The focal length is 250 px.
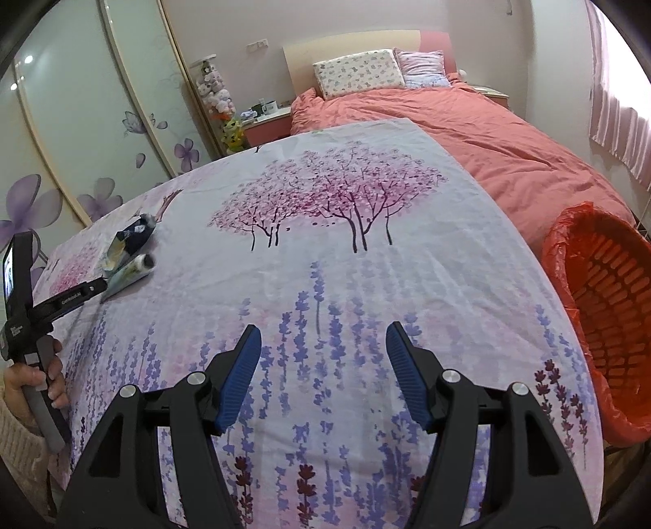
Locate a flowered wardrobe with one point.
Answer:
(81, 122)

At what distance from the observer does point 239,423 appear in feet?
0.394

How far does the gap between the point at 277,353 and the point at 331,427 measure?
57 millimetres

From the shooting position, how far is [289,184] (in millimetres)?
282

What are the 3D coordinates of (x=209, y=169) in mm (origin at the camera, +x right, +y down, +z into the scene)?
(-213, -176, 399)

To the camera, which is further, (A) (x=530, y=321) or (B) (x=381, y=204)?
(B) (x=381, y=204)

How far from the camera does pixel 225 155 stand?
2.049 metres

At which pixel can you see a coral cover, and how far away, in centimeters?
[508, 137], 79.8 centimeters

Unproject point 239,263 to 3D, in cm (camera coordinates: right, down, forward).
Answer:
(-7.5, -0.2, 20.9)

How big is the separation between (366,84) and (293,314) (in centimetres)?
196.2

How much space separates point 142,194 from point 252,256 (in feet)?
1.455

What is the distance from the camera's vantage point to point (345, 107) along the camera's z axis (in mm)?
1326

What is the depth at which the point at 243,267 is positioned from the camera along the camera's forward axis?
0.205 metres

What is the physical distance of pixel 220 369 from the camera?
81mm

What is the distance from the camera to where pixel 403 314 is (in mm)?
146

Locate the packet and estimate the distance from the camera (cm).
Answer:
[129,239], 24.8 cm

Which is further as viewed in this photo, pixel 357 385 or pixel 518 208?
pixel 518 208

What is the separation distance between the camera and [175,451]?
4.1cm

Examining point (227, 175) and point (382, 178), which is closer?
point (382, 178)

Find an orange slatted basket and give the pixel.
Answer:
[610, 293]

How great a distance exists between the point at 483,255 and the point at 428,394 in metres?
0.131
